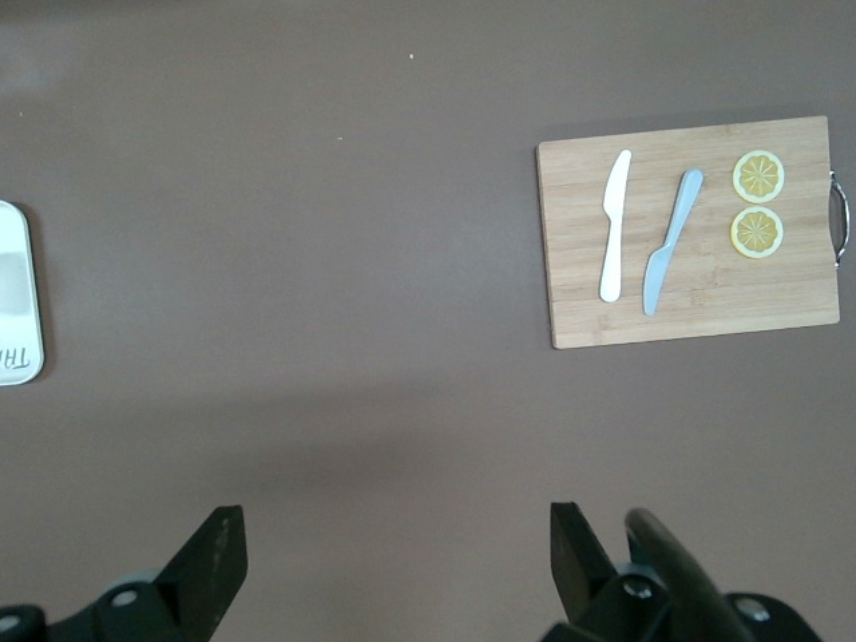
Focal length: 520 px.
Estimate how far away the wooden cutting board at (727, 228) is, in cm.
59.3
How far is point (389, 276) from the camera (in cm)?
60.7
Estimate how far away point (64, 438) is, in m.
0.621
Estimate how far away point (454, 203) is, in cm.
60.3
